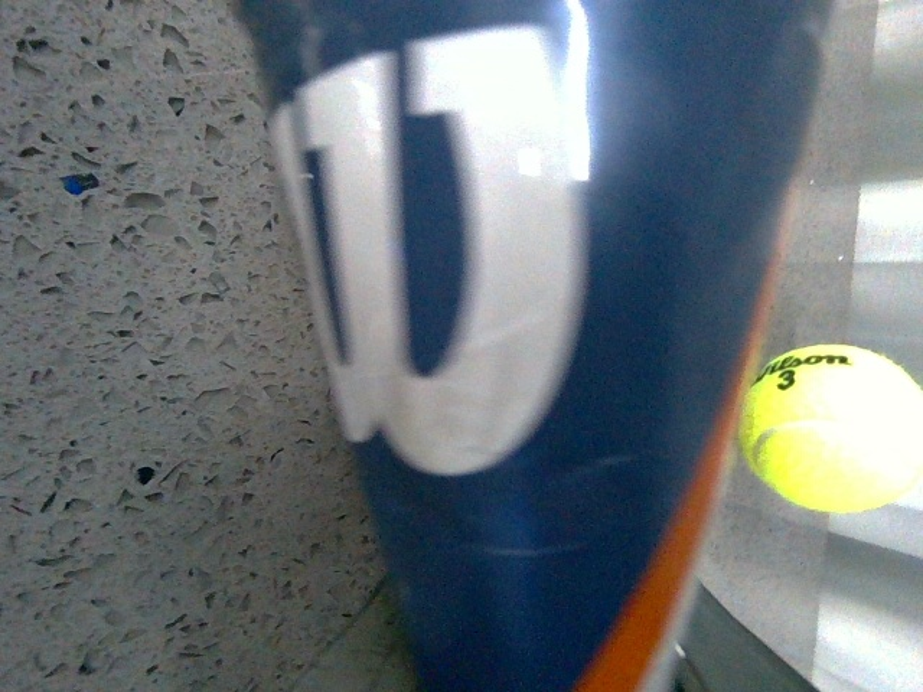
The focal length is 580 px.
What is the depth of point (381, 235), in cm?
9.0
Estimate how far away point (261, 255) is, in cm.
9.7
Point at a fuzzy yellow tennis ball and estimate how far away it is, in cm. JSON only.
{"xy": [832, 427], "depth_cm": 21.1}
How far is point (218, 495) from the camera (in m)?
0.094
